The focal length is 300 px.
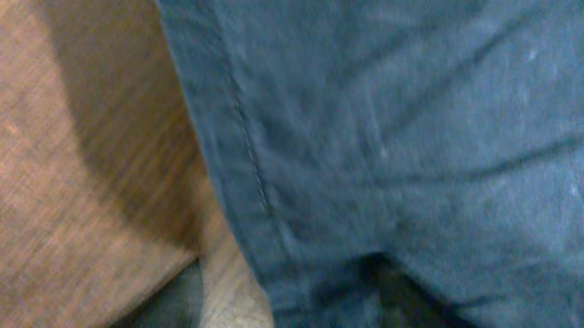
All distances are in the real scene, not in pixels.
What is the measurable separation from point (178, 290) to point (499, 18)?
155mm

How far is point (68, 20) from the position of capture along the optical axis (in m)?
0.091

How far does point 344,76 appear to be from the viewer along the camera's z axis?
110 mm

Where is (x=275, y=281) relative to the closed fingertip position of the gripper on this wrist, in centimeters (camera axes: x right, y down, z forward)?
(-0.6, 1.0, 1.7)

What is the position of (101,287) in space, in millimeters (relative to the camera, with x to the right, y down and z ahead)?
(-66, 43, 102)

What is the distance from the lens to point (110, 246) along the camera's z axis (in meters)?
0.101

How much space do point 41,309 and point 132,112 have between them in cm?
7.3

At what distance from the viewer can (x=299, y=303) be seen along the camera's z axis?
115mm

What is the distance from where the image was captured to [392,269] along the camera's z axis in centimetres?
7.9

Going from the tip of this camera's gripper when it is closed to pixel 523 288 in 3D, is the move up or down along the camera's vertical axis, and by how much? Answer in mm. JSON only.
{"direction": "down", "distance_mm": 25}

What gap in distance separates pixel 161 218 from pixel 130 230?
0.035 feet

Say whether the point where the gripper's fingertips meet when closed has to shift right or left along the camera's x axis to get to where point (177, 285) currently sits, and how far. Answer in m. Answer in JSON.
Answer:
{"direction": "left", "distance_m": 0.027}

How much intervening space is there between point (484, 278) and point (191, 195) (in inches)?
5.19

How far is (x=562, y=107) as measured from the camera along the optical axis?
0.135 metres

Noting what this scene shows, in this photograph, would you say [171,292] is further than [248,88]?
No

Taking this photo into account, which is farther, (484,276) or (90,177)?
(484,276)

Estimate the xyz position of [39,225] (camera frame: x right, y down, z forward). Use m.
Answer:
(-0.083, 0.020, 0.096)

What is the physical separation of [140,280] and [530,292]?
17.2 centimetres

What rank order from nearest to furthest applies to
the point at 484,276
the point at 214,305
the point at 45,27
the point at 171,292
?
the point at 171,292
the point at 45,27
the point at 214,305
the point at 484,276

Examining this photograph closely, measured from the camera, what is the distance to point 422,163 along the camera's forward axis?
0.391 ft

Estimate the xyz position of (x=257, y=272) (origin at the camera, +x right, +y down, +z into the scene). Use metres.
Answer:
(-0.013, 0.041, 0.111)

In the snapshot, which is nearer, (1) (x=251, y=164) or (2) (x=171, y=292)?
(2) (x=171, y=292)

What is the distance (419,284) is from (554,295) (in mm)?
128

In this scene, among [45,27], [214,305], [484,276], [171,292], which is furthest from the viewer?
[484,276]

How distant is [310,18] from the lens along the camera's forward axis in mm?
105

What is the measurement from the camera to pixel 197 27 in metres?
0.098

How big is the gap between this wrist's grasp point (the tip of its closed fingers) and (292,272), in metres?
0.018
